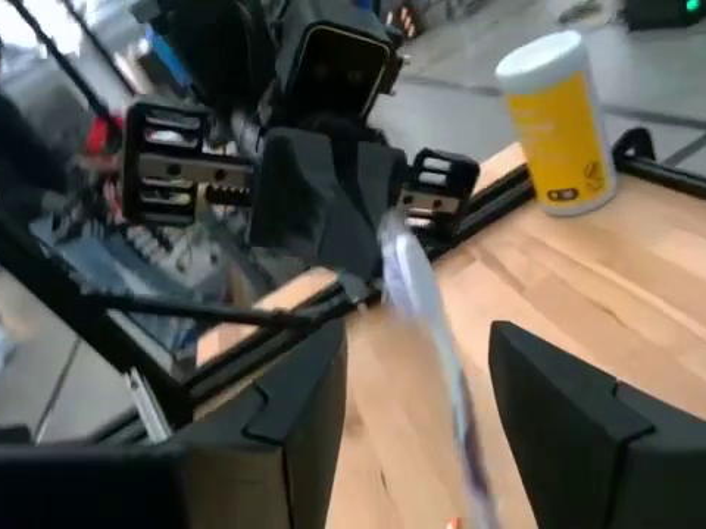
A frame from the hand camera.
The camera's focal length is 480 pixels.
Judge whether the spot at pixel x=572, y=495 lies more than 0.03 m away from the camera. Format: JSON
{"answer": true}
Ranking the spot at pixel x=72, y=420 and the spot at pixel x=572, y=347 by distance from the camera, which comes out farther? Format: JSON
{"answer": "spot at pixel x=72, y=420"}
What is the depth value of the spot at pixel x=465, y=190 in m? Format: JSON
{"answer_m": 0.275}
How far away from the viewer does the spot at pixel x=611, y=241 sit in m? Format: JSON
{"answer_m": 0.562}
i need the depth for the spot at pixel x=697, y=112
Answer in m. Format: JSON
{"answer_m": 2.092}
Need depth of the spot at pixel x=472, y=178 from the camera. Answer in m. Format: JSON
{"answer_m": 0.274}
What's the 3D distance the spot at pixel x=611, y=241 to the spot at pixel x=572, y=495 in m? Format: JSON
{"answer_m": 0.570}
